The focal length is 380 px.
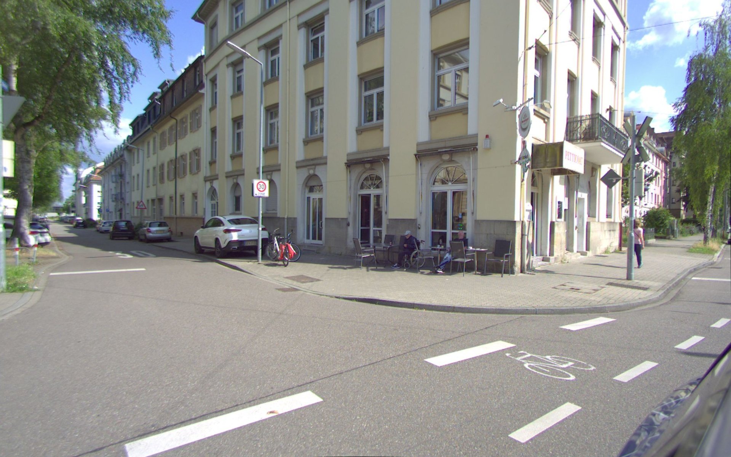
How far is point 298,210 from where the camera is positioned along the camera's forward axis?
60.8 feet

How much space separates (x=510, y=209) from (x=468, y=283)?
123 inches

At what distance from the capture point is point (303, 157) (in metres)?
18.4

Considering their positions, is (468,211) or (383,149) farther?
(383,149)

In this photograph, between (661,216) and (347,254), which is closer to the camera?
(347,254)

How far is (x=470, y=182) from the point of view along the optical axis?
40.5ft

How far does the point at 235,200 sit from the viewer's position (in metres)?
23.4

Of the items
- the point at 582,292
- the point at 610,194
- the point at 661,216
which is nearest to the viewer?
the point at 582,292

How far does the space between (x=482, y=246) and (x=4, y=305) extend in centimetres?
1136

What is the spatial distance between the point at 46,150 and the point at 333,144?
971 inches

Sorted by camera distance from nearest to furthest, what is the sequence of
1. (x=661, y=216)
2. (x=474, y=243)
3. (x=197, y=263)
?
1. (x=474, y=243)
2. (x=197, y=263)
3. (x=661, y=216)

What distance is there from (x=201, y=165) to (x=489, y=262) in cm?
2245

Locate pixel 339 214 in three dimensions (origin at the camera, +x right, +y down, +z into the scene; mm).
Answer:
(-903, -384, 16411)

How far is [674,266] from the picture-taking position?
13.7m

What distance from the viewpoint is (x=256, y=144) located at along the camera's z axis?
21.0m

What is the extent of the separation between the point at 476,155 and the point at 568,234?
6.54 metres

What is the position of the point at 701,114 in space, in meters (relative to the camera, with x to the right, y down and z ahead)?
(22.71, -7.01, 25.21)

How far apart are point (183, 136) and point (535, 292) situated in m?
29.9

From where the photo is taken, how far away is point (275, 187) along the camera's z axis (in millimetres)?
20398

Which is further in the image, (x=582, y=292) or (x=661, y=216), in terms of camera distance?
(x=661, y=216)

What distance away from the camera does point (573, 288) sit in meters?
9.06

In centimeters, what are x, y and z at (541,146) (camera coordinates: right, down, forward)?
(568, -236, 1189)

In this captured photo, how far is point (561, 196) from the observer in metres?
13.8
